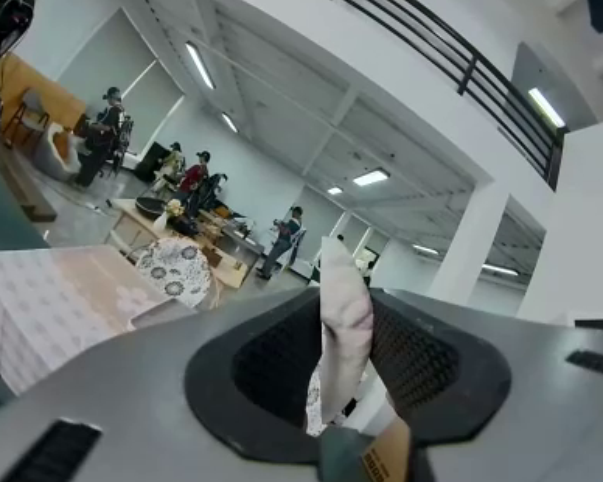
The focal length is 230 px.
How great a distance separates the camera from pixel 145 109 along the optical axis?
423.8 cm

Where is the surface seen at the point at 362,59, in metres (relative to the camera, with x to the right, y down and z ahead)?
(0.383, -1.181, 1.199)

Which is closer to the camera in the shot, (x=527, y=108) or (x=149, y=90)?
(x=527, y=108)

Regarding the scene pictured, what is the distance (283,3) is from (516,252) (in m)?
4.450

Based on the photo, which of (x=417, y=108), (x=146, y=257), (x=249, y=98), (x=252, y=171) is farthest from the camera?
(x=252, y=171)

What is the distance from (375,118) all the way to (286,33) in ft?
3.965

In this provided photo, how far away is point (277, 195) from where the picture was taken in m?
5.672

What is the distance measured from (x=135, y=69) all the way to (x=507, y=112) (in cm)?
573.7

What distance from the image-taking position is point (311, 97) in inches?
92.01

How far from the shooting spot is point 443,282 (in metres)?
1.600

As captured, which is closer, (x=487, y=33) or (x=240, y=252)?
(x=487, y=33)

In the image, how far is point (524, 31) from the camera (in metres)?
1.263

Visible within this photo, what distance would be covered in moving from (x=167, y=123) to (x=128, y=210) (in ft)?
15.586

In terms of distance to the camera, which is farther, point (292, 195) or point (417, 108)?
point (292, 195)

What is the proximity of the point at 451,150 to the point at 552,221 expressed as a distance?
4.552 ft

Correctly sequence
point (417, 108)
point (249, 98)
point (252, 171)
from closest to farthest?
point (417, 108)
point (249, 98)
point (252, 171)

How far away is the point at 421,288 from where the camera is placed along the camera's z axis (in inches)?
215.20

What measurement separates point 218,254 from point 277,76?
208.8cm

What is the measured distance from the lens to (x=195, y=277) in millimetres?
1234

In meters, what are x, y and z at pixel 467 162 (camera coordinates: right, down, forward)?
(1.250, -0.541, 1.430)

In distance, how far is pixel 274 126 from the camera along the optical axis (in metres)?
4.182

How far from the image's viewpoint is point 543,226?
1529mm

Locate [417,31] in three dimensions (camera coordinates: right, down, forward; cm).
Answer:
(96.6, -175.2, 131.7)
